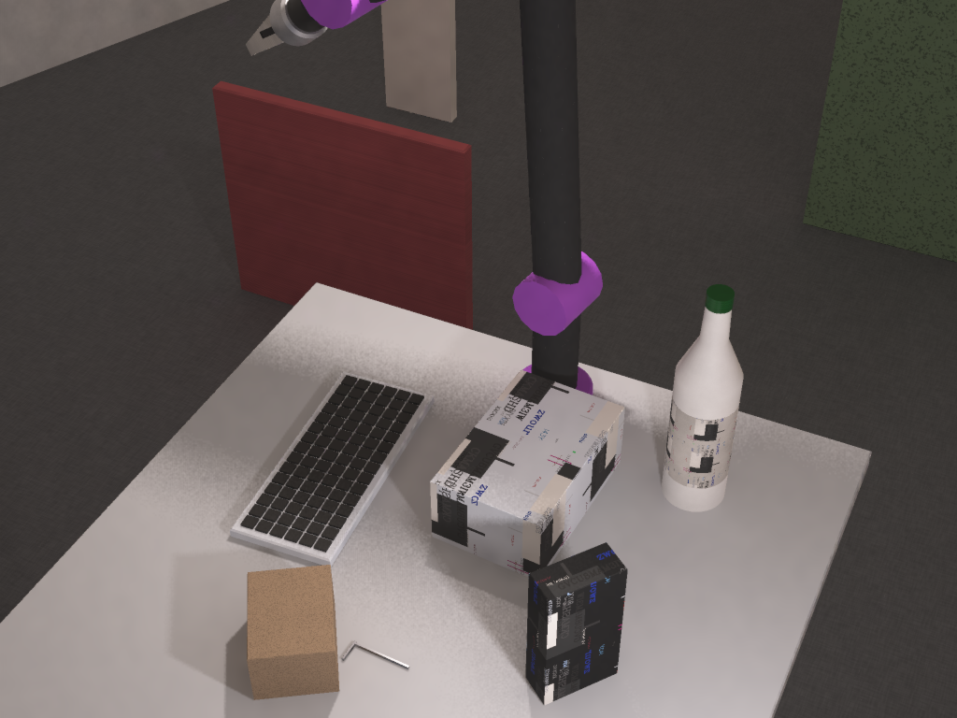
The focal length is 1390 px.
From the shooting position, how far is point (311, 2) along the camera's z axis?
150.6cm

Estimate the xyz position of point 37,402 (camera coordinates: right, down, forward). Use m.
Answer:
(-0.989, 0.098, 3.122)

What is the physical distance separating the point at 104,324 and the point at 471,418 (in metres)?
1.79

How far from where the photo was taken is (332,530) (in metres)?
1.61

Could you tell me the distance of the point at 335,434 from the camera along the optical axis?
173.7cm

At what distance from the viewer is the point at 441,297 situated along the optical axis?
10.292 ft

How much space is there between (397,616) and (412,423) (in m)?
0.30

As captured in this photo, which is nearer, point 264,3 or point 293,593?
point 293,593

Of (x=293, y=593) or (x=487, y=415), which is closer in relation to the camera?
(x=293, y=593)

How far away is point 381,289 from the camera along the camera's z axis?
3.21 meters

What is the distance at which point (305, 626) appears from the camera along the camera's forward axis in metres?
1.44

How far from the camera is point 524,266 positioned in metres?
3.50

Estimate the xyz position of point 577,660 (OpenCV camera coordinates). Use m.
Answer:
(0.101, 0.309, 1.424)

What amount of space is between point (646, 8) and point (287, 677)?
3532mm

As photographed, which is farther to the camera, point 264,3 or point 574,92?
point 264,3

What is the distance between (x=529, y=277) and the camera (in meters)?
1.65

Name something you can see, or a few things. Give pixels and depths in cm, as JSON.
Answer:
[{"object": "bottle", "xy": [704, 411], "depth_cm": 154.9}]

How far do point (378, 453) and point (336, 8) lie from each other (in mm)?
538
